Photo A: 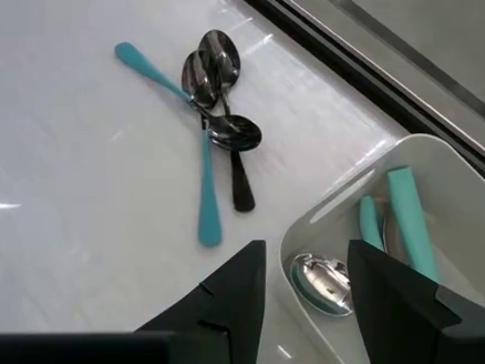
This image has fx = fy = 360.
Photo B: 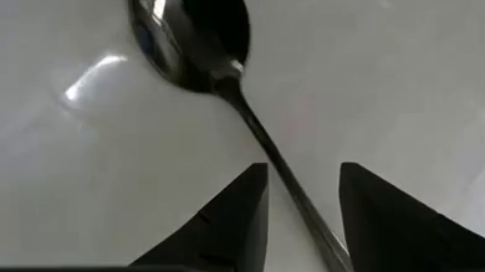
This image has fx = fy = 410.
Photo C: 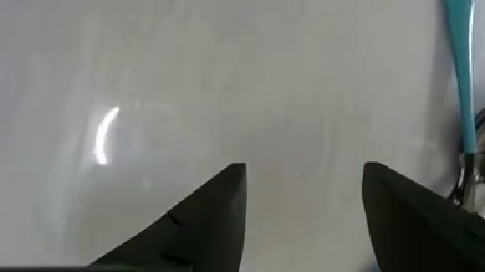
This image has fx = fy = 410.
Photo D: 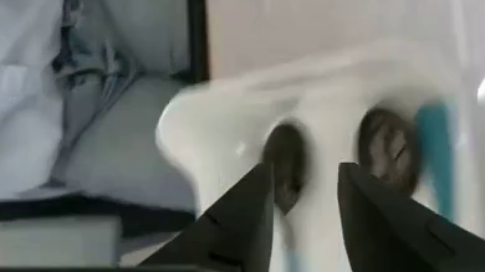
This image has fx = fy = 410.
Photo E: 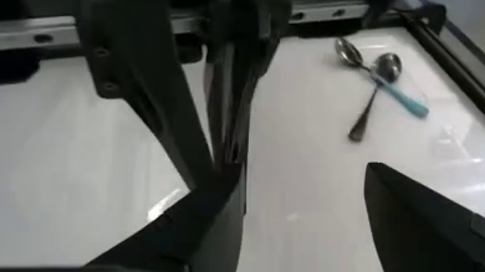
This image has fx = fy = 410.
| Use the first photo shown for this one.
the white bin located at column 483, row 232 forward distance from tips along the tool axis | 4.9 in |
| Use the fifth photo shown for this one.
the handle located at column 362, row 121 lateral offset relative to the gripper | right 3.5 in |
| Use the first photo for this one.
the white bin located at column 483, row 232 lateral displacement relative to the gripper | right 4.9 in |
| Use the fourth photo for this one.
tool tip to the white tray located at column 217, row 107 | 4.1 in |
